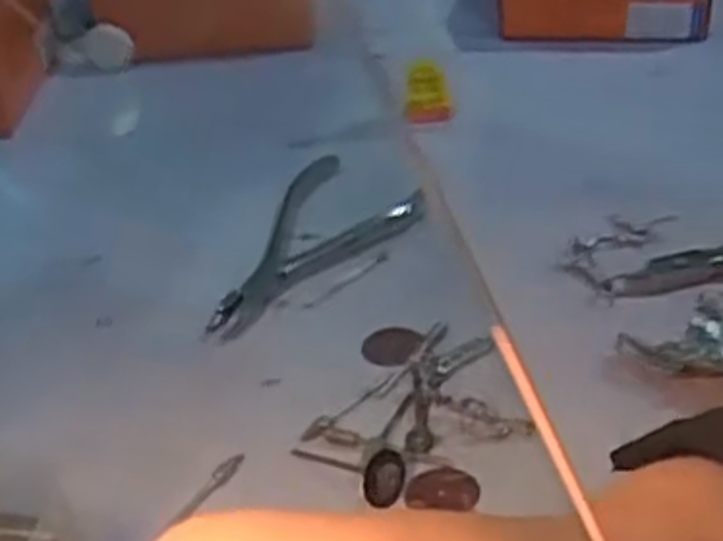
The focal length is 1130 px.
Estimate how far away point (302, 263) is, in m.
0.45
